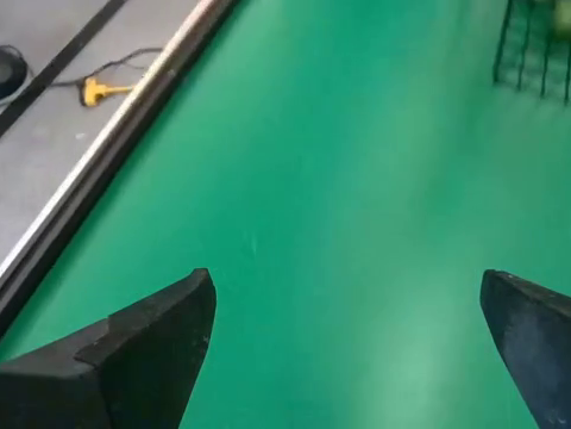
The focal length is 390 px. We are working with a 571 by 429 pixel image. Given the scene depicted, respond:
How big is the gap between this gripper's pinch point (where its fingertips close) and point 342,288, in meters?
0.219

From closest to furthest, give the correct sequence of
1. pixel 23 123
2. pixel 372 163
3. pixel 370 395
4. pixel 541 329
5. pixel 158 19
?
1. pixel 541 329
2. pixel 370 395
3. pixel 372 163
4. pixel 23 123
5. pixel 158 19

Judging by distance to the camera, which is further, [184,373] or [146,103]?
[146,103]

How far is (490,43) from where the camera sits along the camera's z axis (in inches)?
16.39

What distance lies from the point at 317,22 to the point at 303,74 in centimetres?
8.0

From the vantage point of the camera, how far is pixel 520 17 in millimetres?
432

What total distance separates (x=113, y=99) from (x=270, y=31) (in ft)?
4.255

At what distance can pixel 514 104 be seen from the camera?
0.383m

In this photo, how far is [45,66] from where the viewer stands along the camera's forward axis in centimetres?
163.8

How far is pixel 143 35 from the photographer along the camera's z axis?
1.686m

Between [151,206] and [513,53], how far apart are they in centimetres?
41.6

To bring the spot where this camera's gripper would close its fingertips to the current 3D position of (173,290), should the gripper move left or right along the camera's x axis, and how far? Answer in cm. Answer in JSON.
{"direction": "left", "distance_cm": 4.5}

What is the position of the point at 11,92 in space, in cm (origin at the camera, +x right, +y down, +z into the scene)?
(-106.9, -47.7, 158.9)

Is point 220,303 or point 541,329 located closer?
point 541,329

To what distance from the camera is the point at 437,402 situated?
0.922 ft

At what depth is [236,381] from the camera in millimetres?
299

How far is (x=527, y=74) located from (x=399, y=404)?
362 mm

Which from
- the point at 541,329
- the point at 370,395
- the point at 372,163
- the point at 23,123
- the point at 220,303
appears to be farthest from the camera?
the point at 23,123

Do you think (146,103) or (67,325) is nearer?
(67,325)

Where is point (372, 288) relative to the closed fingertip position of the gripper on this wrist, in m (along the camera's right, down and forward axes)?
(0.055, 0.042, 0.210)

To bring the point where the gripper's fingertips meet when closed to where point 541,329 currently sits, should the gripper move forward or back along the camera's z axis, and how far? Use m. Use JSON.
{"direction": "back", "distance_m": 0.031}

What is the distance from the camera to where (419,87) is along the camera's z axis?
0.398 metres

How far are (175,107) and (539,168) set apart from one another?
36.8 cm

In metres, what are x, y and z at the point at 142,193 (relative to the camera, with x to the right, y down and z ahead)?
(-0.132, -0.019, 0.369)

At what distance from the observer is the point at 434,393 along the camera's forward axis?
0.283 m

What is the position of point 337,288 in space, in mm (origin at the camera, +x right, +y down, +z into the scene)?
(44, 62, 321)

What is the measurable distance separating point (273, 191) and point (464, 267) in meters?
0.183
